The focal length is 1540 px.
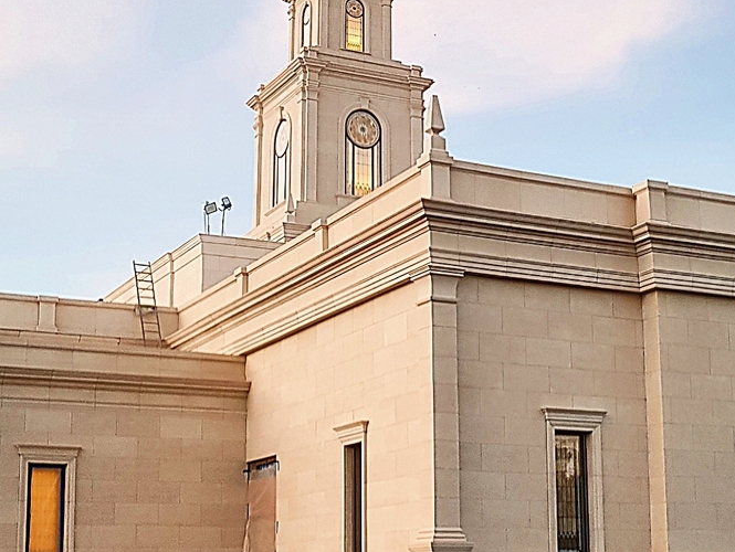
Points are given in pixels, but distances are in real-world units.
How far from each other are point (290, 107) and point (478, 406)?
75.4ft

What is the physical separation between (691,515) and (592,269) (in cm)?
555

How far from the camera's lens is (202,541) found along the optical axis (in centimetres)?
3861

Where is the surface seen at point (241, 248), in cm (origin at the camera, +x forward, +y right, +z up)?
(4879, -398, 86)

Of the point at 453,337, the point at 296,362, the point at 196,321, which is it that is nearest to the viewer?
the point at 453,337

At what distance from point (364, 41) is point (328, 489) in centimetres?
2186

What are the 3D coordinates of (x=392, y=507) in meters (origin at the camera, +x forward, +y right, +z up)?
(31.67, 0.53, -4.76)

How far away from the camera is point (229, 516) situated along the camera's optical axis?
3908 cm

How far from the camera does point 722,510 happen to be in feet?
107

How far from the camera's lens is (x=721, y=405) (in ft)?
108

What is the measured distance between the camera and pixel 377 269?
33202 millimetres

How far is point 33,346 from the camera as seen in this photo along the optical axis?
1499 inches

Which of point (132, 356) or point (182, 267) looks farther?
point (182, 267)

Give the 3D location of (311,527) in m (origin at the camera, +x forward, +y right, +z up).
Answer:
(35.47, -1.29, -5.78)

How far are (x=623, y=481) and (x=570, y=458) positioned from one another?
125 centimetres

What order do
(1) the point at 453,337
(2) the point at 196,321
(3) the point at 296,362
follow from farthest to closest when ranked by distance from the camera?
(2) the point at 196,321
(3) the point at 296,362
(1) the point at 453,337

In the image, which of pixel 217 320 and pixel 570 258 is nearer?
pixel 570 258

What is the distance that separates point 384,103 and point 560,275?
21068 millimetres

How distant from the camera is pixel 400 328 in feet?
105

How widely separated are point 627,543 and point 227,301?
1489 cm

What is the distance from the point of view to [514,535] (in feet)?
101

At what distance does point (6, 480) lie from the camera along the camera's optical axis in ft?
120

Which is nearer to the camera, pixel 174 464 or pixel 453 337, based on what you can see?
pixel 453 337
